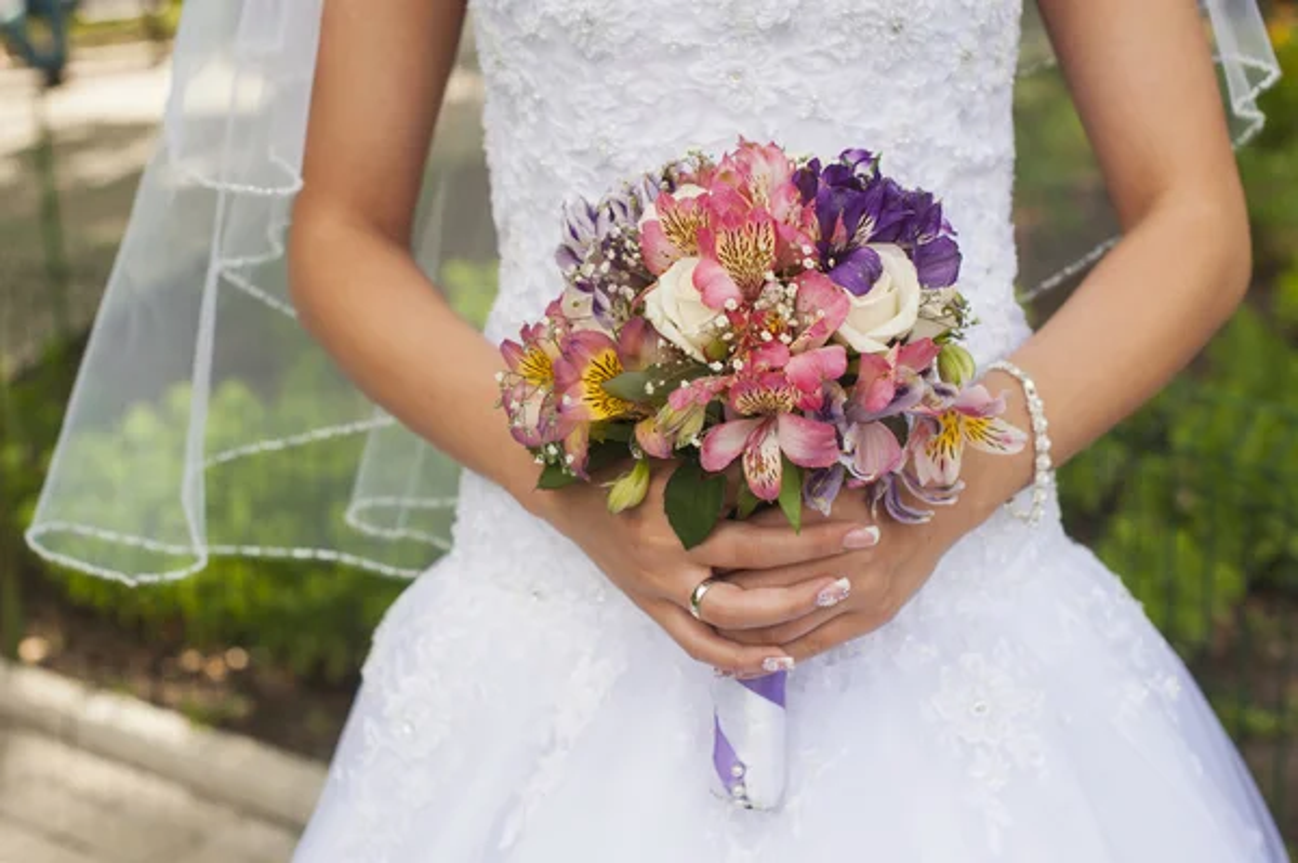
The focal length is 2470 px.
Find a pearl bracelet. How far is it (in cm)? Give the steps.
Pixel: (1037, 444)
Edges: (1017, 366), (1039, 522)
Apparent size = √((1039 - 1017)² + (522 - 366)²) = 158 px
Real size ≈ 7.8 cm
Distance = focal length × real size / apparent size = 2470 × 7.8 / 158 = 121.9 cm
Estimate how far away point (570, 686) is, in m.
1.263
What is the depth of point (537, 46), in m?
1.253
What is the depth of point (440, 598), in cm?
134.8
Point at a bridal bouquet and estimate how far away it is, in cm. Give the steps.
Pixel: (753, 355)
Edges: (727, 790), (812, 161)
Apparent size = √((812 - 727)² + (790 - 161)²) = 635 px
Real size ≈ 27.1 cm
Distance = focal length × real size / apparent size = 2470 × 27.1 / 635 = 105.4 cm
